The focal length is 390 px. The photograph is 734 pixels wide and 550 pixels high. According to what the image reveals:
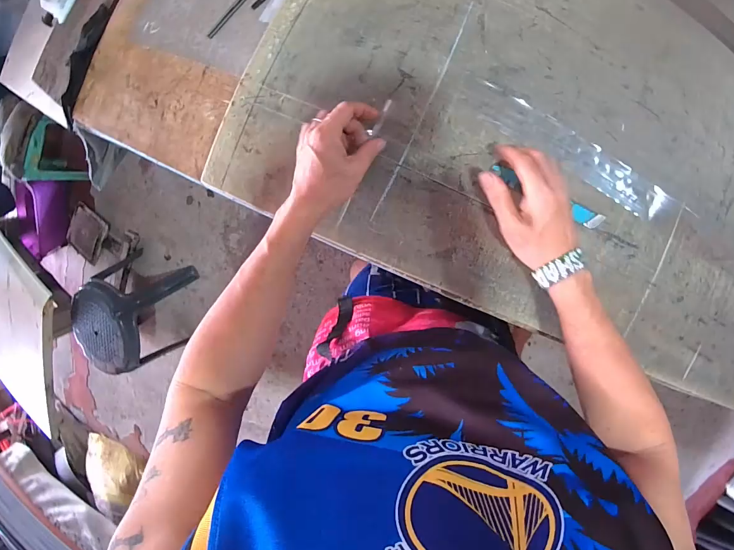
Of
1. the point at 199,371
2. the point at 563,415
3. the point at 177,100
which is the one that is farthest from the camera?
the point at 177,100

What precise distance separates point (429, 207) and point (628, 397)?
316 mm

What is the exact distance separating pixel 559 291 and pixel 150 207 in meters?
1.560

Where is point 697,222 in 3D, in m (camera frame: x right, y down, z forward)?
(0.481, -0.069, 0.414)

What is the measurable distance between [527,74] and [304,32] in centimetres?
29.7

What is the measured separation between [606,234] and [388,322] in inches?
12.78

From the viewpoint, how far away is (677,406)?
127.6 centimetres

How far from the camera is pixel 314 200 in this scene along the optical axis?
401 millimetres

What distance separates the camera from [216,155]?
1.605ft

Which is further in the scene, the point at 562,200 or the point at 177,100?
the point at 177,100

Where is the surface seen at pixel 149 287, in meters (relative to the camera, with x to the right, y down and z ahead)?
(-0.955, 0.069, 1.512)

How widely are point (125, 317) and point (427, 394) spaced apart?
1.139 metres

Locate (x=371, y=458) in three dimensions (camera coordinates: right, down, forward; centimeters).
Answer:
(0.0, 11.9, 23.4)

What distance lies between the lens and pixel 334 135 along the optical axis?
1.297 ft

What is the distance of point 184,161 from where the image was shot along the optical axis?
20.44 inches

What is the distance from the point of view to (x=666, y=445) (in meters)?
0.279

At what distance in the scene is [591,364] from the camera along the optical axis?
0.337m

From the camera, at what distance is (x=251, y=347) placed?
0.371m

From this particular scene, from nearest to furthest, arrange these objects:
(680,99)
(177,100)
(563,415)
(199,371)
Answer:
(563,415), (199,371), (680,99), (177,100)

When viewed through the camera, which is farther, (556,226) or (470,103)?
(470,103)

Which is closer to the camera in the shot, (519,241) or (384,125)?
(519,241)

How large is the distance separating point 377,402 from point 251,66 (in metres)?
0.444

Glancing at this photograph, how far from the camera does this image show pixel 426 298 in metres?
0.642
